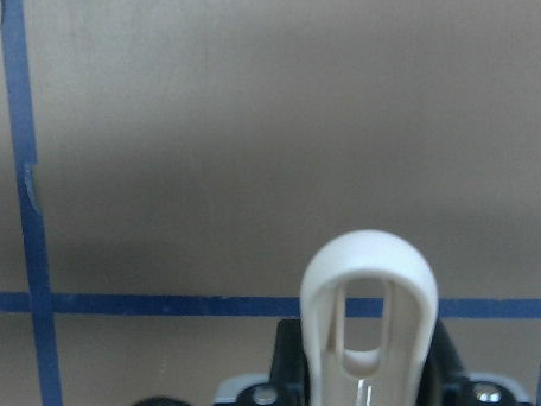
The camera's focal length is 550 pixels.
Range to the spot at pixel (17, 78)? In cm, please.
Looks like 25.1 centimeters.
Tell me the distance from the viewpoint to the spot at pixel (258, 213). In cm, please.
Roughly 25.3 centimeters from the viewpoint.
does the spot at pixel (360, 267) exceed 8 centimeters in distance from the camera
Yes or no?
Yes
Of the spot at pixel (529, 209) and the spot at pixel (358, 254), which lies nearer to the camera?
I'd say the spot at pixel (358, 254).
Distance of the spot at pixel (180, 51) from the lens? In cm, please.
It's about 24.3 centimeters away.
Is the gap between the camera and the spot at pixel (74, 19) smaller than 60 centimeters? Yes or no?
Yes
Say how far the spot at pixel (529, 209) is from the spot at pixel (74, 19). In cm, please.
Straight line: 21.7 centimeters.
how far is it the spot at pixel (180, 51) to the spot at pixel (358, 254)
In cm, please.
~15.0 centimeters
